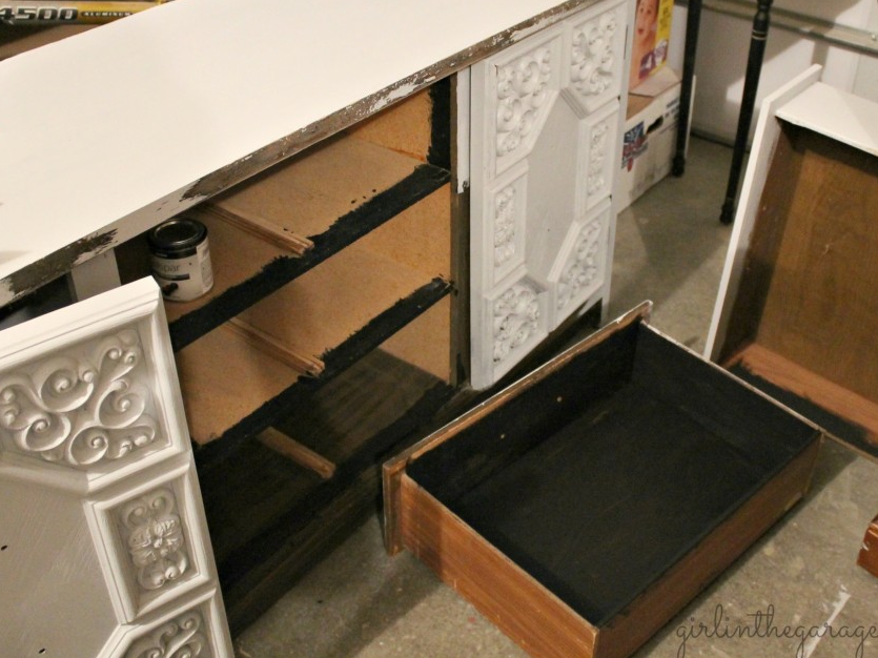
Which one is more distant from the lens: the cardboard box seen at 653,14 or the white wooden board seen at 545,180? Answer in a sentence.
It's the cardboard box.

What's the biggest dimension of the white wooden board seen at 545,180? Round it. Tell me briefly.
61 centimetres.

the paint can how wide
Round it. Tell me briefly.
Somewhere near 11 centimetres.

